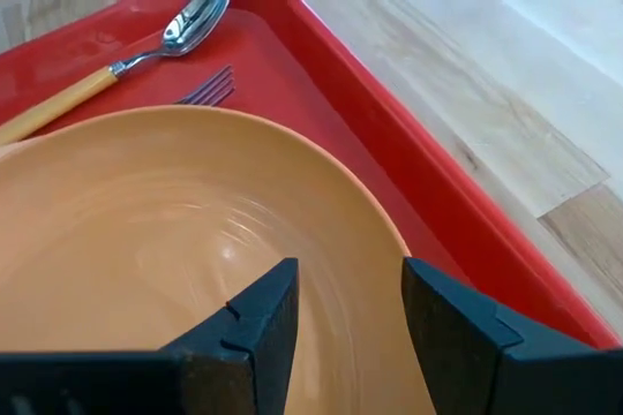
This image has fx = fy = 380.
Tell me whether the spoon at 193,23 is left or right of the end effector. Left
Measure the gap from the fingertips to the light orange handle at 50,110. I need it in cm. A rough figure will do. Don't use digits. Twenty-four centimetres
The spoon at 193,23: still ahead of the fingertips after they advance 8.9 centimetres in the direction they face? Answer yes or no. Yes
Work out whether, in its camera frame, the gripper shifts up or down to point straight at the spoon at 193,23. Up
